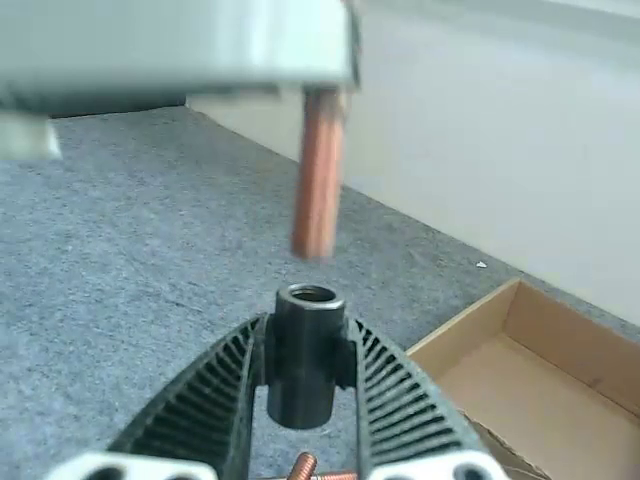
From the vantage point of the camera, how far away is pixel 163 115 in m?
0.708

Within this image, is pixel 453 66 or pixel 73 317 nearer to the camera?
pixel 73 317

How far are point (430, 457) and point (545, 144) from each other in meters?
0.429

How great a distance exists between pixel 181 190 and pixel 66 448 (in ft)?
1.041

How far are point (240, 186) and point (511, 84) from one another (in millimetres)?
312

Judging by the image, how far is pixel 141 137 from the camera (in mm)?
611

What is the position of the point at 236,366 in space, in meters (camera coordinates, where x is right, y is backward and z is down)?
(-0.022, -0.102, 0.029)

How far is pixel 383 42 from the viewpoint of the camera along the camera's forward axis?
51.4 cm

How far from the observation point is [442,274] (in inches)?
17.58

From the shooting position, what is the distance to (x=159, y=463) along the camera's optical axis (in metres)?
0.073

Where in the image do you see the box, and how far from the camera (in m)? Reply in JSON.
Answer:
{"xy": [529, 390], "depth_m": 0.321}

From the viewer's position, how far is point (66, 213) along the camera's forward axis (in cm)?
41.7

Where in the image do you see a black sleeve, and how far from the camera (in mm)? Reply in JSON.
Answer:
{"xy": [303, 359], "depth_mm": 115}

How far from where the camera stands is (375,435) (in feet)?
0.272

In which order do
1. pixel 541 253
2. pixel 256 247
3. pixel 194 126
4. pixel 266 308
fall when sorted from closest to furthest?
pixel 266 308 < pixel 256 247 < pixel 541 253 < pixel 194 126

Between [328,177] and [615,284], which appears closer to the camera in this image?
[328,177]

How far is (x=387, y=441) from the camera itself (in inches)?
3.21

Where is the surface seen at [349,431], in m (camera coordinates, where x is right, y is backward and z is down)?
(0.010, -0.269, 0.113)

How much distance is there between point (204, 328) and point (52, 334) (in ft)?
0.309
